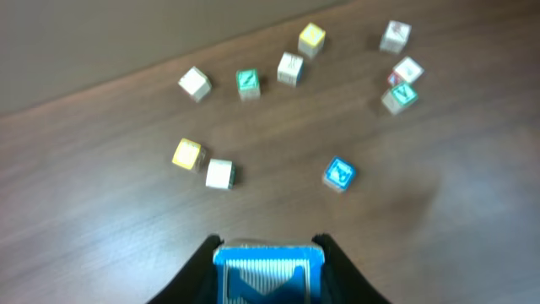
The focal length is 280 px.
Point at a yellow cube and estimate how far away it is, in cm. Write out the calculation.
Location: (190, 153)
Edge pixels: (177, 149), (202, 160)
Span in pixels = √((202 − 177)² + (160 − 149)²) = 27 px
Real span ≈ 3.6 cm
Depth = focal length × real span / span in pixels = 280 × 3.6 / 27 = 37.3 cm
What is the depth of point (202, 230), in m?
0.373
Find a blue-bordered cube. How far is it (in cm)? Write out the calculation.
Location: (340, 173)
Edge pixels: (331, 186), (347, 162)
Span in pixels = √((347 − 331)² + (186 − 162)²) = 29 px
Real span ≈ 3.7 cm
Depth = focal length × real span / span in pixels = 280 × 3.7 / 29 = 35.7 cm
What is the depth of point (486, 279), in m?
0.341
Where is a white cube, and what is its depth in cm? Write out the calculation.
Location: (194, 83)
Edge pixels: (186, 73), (206, 94)
Span in pixels = √((206 − 186)² + (94 − 73)²) = 29 px
Real span ≈ 4.0 cm
Depth = focal length × real span / span in pixels = 280 × 4.0 / 29 = 38.6 cm
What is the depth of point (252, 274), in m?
0.076
